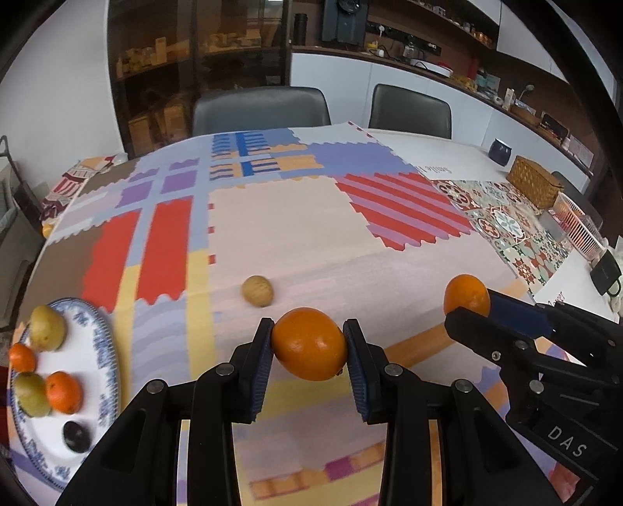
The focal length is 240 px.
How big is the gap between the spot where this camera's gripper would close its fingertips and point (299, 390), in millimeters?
66

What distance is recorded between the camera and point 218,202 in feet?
0.99

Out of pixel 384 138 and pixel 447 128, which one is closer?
pixel 384 138

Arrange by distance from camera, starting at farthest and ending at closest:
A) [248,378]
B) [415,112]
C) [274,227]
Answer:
[415,112] > [274,227] > [248,378]

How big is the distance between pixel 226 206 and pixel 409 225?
246 mm

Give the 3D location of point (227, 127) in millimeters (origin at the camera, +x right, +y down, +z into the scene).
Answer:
(-203, -344, 504)

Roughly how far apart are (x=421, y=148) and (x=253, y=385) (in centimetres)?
65.7

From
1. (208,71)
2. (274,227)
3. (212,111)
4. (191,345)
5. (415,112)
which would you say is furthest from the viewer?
(208,71)

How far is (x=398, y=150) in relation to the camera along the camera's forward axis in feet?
1.59

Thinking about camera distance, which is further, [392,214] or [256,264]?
[392,214]

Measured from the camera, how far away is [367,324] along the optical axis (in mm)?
200

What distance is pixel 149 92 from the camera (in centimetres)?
75.2

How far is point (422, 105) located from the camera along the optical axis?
0.69 meters

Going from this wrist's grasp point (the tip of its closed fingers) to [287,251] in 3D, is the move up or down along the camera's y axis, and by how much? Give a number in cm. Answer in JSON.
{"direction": "up", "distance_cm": 4.9}

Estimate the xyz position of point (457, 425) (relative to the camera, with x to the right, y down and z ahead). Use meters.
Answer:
(0.045, 0.048, 0.050)

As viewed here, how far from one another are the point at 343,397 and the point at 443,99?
157.7 centimetres

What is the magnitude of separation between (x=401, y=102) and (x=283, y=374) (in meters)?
0.92

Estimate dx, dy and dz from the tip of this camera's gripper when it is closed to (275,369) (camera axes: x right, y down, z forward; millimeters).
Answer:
(-25, 45, 40)

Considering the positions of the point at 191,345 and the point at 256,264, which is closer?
the point at 191,345

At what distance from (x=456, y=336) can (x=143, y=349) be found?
23.5 centimetres

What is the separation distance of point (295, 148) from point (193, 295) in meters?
0.36

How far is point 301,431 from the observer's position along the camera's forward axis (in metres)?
0.14

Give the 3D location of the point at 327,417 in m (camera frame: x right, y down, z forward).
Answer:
(0.014, 0.110, 0.148)

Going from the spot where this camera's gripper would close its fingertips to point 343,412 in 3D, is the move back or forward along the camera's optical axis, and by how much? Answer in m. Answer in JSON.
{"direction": "forward", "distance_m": 0.020}

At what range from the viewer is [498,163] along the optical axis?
2.048 ft

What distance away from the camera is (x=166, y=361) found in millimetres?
161

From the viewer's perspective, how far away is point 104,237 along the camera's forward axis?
0.817 feet
